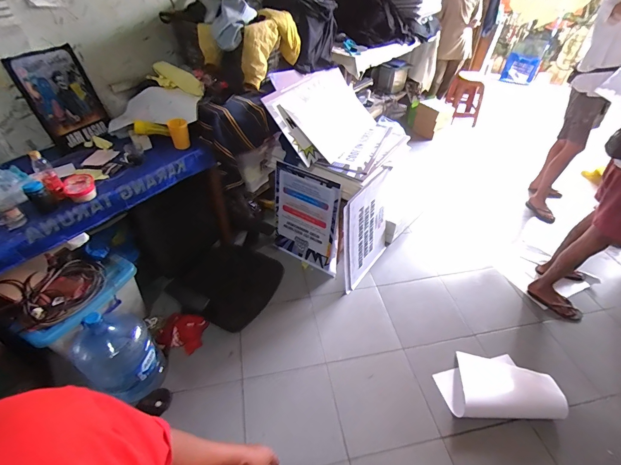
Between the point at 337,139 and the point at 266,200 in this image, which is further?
the point at 266,200

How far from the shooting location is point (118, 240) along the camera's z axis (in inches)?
59.86

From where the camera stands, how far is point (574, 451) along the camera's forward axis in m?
1.309

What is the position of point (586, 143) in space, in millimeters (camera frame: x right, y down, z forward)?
(1804, -586, 2137)

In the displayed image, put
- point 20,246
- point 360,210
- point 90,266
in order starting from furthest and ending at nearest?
point 360,210 > point 90,266 > point 20,246

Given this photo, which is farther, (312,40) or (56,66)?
(312,40)

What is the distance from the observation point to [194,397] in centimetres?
145.1

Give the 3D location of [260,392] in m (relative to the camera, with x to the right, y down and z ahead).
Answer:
(-0.223, 0.718, 1.464)

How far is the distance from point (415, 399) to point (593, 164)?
77.35 inches

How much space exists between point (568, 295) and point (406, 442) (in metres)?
1.308

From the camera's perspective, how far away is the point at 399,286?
6.257 feet

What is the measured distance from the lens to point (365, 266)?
199.1cm

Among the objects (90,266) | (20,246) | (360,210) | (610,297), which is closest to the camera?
(20,246)

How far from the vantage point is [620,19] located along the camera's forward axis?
1.674 m

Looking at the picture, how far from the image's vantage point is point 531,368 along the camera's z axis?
158.1 centimetres

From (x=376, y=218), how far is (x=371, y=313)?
0.533m

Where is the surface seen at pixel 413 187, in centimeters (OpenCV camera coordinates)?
(78.9, -34.8, 250.6)

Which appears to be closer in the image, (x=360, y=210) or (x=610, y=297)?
(x=360, y=210)

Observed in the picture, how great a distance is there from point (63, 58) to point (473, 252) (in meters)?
2.537

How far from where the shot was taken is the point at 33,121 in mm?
1373

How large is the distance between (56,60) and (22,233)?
2.619ft

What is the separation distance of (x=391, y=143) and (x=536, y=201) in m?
1.316

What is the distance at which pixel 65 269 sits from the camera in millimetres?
1377
